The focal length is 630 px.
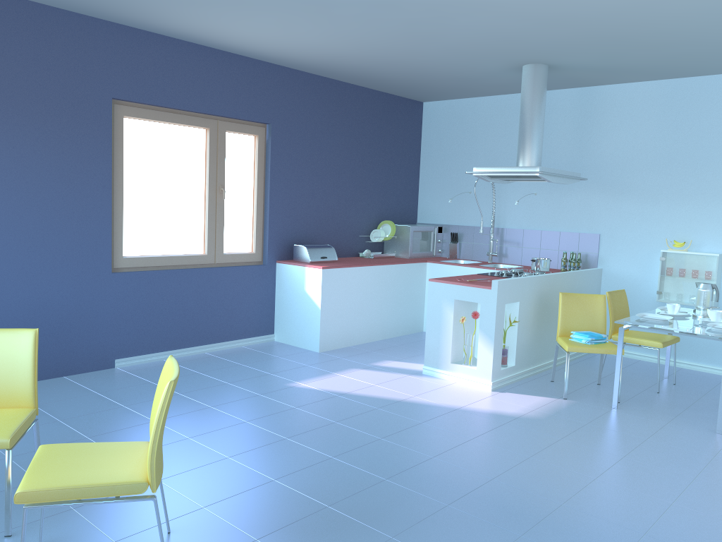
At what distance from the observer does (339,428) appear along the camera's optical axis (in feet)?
11.9

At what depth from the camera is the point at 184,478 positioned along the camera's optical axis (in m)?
2.89

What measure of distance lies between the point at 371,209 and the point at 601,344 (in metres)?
2.98

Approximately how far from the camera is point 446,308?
4744mm

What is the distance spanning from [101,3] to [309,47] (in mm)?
1542

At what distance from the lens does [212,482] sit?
286cm

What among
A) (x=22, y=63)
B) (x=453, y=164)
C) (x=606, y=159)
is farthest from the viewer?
(x=453, y=164)

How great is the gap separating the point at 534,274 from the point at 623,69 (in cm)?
184

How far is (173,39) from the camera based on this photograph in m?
4.78

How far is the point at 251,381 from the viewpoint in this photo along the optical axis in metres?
4.50

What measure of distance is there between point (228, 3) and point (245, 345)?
2887mm

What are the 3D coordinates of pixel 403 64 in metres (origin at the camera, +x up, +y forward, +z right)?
(1.76, 5.33, 0.36)

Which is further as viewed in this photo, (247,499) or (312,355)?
(312,355)

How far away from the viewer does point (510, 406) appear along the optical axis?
4.18 metres

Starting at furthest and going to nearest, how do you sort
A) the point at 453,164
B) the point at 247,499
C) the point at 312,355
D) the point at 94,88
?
the point at 453,164 → the point at 312,355 → the point at 94,88 → the point at 247,499

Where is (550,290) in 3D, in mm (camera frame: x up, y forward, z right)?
(-158, 5101, 1544)

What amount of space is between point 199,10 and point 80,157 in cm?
130

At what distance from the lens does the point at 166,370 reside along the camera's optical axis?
2281mm

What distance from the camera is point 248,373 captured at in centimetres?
469

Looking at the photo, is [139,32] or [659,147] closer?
[139,32]

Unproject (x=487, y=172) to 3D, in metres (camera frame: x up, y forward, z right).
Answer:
(0.79, 5.04, 1.02)

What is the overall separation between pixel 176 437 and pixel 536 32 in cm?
342

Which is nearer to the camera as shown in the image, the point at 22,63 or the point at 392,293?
the point at 22,63
